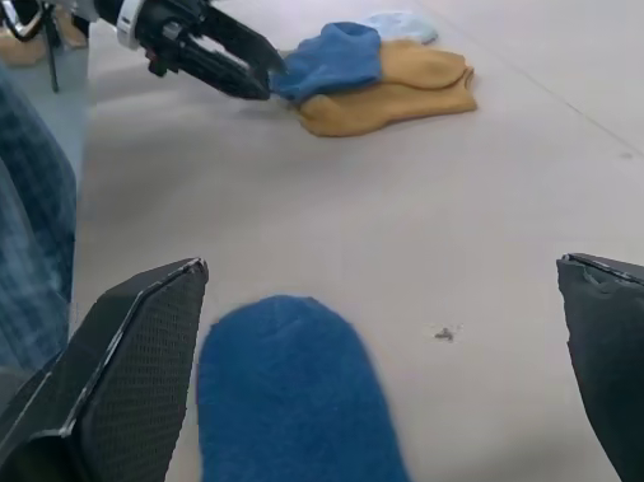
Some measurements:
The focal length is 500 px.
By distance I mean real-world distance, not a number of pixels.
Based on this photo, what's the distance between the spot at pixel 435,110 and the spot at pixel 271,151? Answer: Between the spot at pixel 435,110 and the spot at pixel 271,151, the distance is 5.5 inches.
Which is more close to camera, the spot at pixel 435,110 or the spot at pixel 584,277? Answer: Of the spot at pixel 435,110 and the spot at pixel 584,277, the camera is closer to the spot at pixel 584,277.
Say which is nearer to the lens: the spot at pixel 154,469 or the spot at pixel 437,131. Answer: Of the spot at pixel 154,469 and the spot at pixel 437,131, nearest the camera position is the spot at pixel 154,469.
